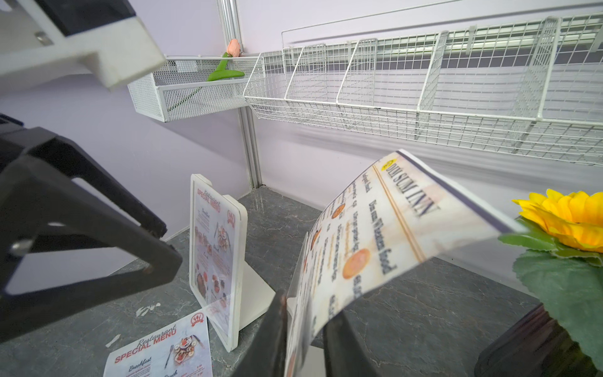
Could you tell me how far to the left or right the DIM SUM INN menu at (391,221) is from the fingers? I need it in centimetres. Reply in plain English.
Compared with the fingertips, the DIM SUM INN menu at (391,221) sits off to the side by 3.5 centimetres right.
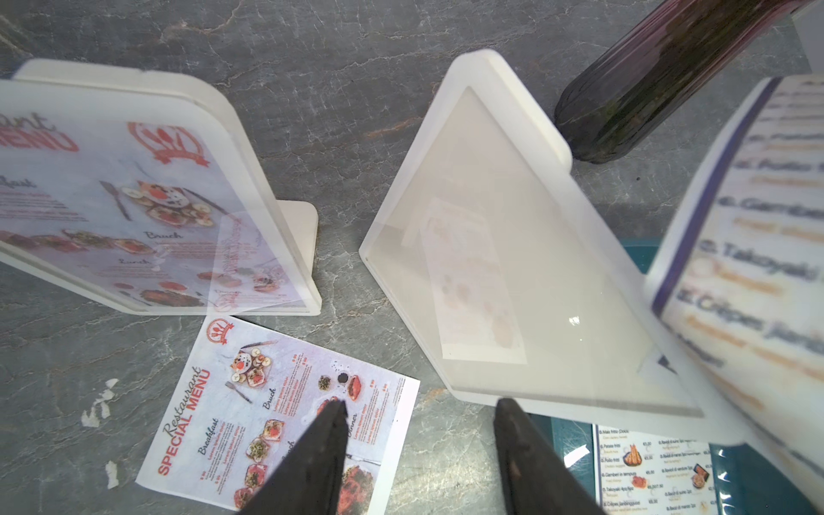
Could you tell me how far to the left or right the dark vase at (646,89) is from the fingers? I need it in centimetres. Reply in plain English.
Compared with the fingertips, the dark vase at (646,89) sits off to the side by 21.9 centimetres right.
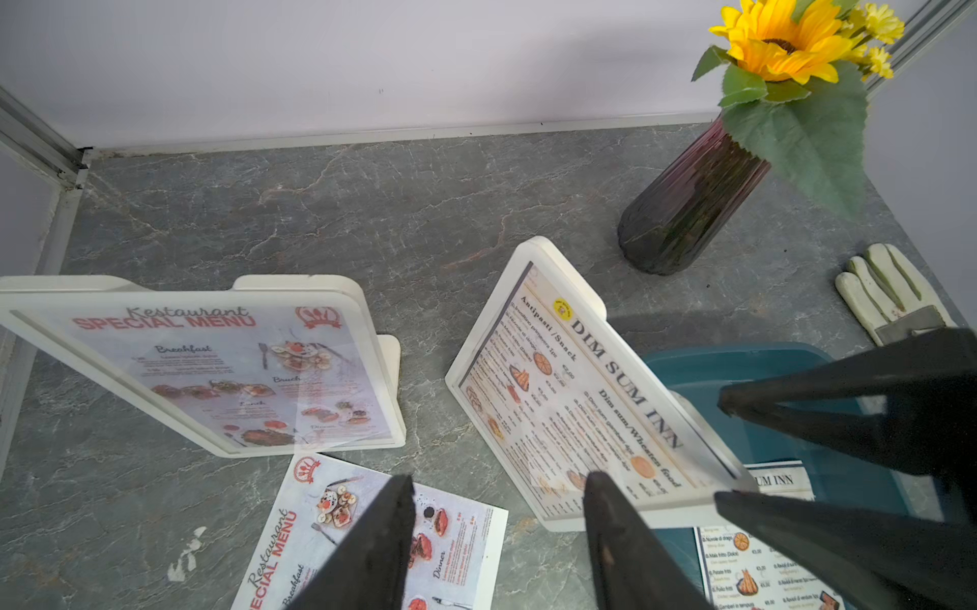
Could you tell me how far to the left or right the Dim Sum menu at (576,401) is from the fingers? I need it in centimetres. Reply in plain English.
Compared with the fingertips, the Dim Sum menu at (576,401) sits off to the side by 5.0 centimetres right.
